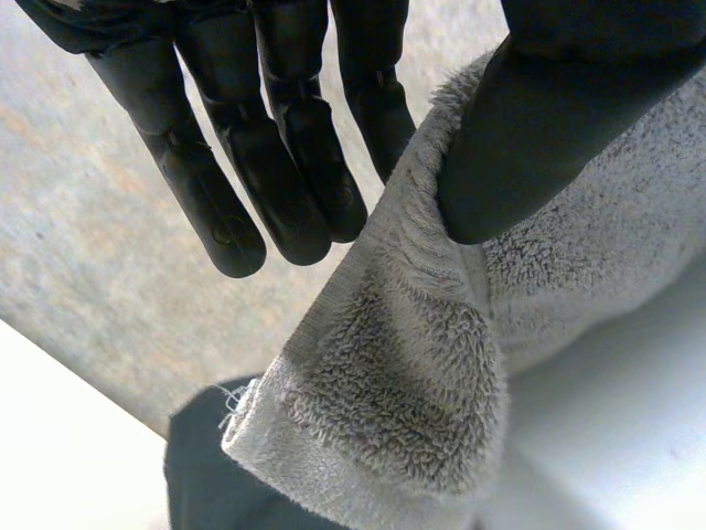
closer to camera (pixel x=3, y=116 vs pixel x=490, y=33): Pixel x=3, y=116.
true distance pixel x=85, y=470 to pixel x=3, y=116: 0.485 metres.
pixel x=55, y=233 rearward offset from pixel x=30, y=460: 0.132 metres.
